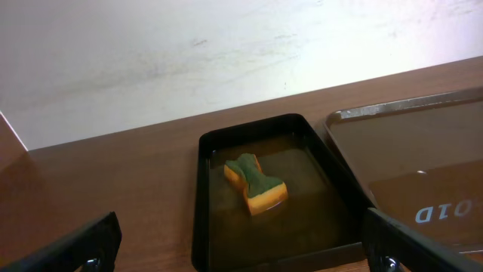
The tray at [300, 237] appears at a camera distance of 10.8 inches.
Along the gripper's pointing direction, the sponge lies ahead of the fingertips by 7.3 inches.
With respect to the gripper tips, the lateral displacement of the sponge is 1.0 inches right.
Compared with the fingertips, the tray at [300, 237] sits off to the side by 2.6 inches right.
